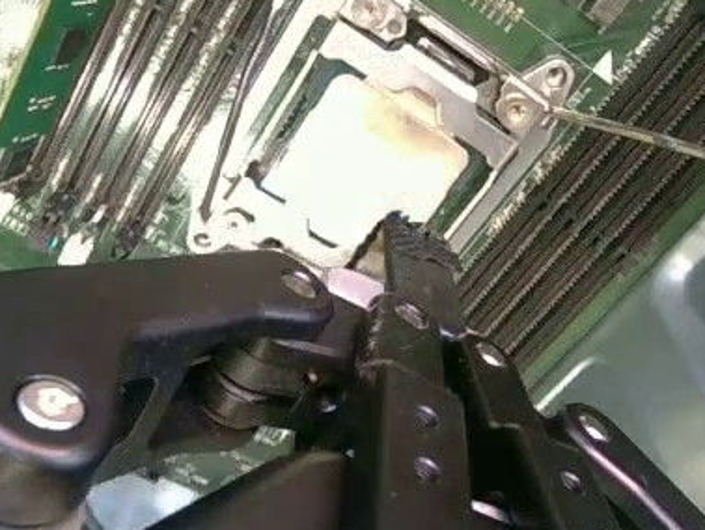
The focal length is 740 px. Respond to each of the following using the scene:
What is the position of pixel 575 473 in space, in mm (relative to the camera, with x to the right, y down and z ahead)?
(29, 27, 94)

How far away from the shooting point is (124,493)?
0.951 feet

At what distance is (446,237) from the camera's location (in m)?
0.215

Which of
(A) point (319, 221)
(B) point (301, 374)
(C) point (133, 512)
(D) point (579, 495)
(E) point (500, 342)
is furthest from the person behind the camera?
(C) point (133, 512)

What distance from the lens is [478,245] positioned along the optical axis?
0.725 feet

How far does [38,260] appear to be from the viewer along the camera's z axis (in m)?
0.225

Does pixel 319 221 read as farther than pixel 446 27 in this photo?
Yes

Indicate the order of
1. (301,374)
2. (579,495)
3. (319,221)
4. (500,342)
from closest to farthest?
1. (579,495)
2. (301,374)
3. (319,221)
4. (500,342)

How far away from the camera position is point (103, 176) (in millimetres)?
209

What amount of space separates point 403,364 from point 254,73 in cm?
11.5

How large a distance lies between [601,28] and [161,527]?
0.170 meters

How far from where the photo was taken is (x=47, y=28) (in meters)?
0.164

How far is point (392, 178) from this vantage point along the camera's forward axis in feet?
0.669

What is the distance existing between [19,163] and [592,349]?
175 millimetres

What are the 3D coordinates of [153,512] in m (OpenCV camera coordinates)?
(-0.081, 0.100, 0.295)

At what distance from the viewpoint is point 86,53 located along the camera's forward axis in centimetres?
18.9

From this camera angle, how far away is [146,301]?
0.298ft

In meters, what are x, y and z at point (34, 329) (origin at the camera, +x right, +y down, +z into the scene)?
(-0.033, 0.007, 0.076)

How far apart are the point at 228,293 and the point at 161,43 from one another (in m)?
0.112

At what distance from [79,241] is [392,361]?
0.132 metres

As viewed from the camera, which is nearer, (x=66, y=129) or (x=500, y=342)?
(x=66, y=129)

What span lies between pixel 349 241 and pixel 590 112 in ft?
0.244

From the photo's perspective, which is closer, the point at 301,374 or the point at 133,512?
the point at 301,374
